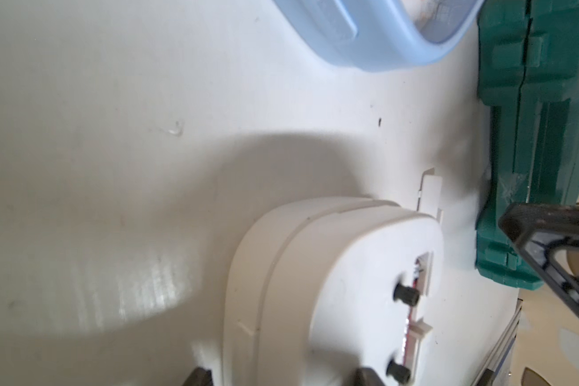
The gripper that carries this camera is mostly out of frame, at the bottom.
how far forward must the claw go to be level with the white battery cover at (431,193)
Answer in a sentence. Moving straight along its axis, the tool tip reaches the level of the white battery cover at (431,193) after 119mm.
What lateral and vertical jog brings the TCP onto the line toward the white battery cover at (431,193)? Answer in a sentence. Centering the claw on the white battery cover at (431,193) means moving it 97mm right and 11mm up.
